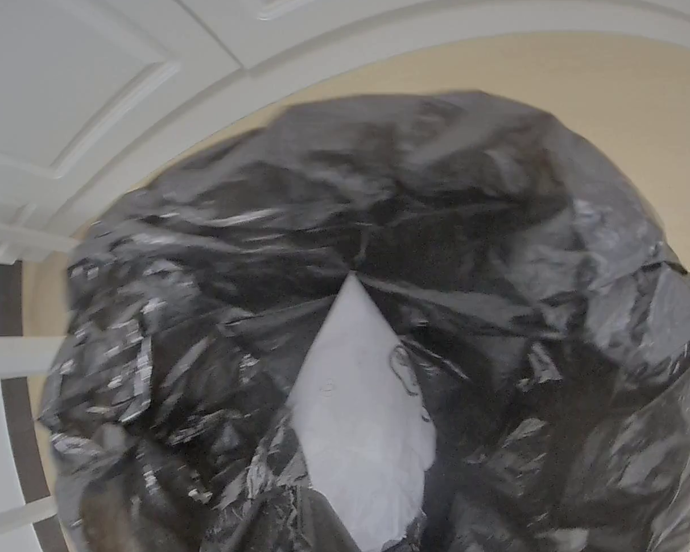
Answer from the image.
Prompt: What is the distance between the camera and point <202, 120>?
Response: 38.6 cm

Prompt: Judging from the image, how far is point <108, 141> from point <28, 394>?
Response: 83.8 cm

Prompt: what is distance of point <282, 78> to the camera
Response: 35.6 cm

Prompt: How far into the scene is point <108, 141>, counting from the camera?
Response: 33.5 cm

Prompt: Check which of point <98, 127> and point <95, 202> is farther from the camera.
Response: Point <95, 202>

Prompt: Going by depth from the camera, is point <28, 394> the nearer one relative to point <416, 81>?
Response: Nope

